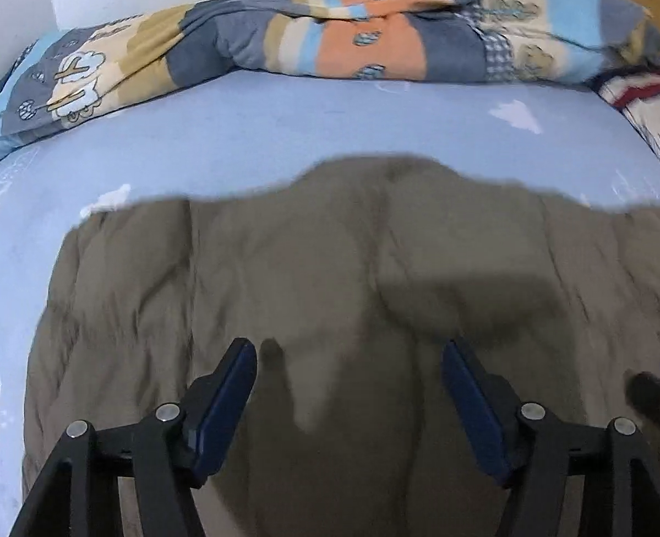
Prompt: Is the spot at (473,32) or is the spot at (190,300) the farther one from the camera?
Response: the spot at (473,32)

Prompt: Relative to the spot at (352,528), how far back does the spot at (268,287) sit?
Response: Just about 5 cm.

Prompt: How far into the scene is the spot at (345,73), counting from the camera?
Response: Depth: 48 cm.

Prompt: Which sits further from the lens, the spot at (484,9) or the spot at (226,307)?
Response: It would be the spot at (484,9).

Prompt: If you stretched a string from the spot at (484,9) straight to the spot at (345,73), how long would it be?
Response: Approximately 35 cm.

